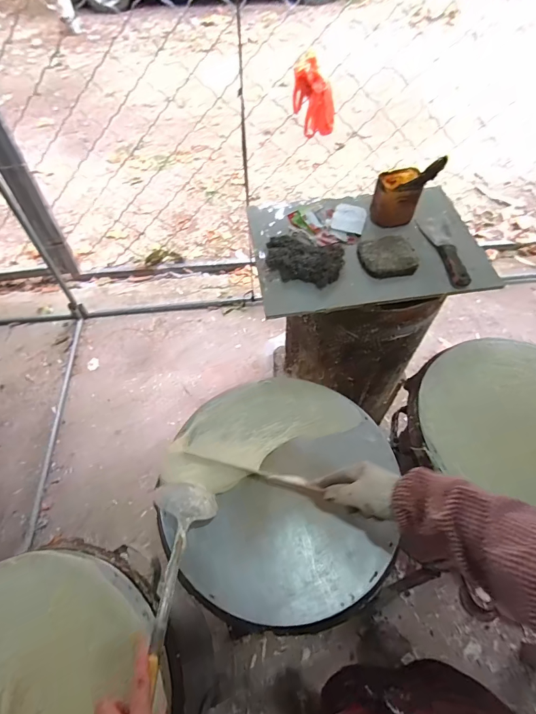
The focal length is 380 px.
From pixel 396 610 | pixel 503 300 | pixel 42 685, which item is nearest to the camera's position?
pixel 42 685

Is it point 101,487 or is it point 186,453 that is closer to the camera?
point 186,453

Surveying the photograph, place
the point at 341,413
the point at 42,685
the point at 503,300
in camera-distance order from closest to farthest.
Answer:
the point at 42,685
the point at 341,413
the point at 503,300

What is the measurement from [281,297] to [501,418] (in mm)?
472

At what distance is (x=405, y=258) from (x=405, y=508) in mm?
519

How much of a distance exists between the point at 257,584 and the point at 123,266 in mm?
2141

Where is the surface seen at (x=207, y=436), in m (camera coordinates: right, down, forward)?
(-0.108, 0.142, 0.673)

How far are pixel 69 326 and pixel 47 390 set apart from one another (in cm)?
34.9

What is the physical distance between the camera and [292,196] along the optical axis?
262.0 cm

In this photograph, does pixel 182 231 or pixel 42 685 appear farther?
pixel 182 231

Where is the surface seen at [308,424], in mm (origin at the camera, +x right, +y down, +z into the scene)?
(73, 122, 683)

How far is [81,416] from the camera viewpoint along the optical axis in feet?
5.238

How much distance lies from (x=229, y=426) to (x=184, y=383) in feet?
3.446

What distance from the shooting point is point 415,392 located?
28.88 inches

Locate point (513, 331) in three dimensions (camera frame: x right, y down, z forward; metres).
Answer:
(1.228, -0.127, 1.893)

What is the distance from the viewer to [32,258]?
7.518 feet

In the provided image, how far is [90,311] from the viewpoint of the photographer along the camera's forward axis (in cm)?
190.2

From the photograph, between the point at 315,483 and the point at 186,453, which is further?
the point at 186,453

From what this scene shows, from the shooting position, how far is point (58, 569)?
21.18 inches

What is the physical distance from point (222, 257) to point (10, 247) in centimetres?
132.0

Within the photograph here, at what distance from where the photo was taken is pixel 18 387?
1713mm

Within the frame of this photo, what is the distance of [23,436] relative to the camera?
1.569 m

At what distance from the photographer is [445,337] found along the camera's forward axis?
5.989 feet
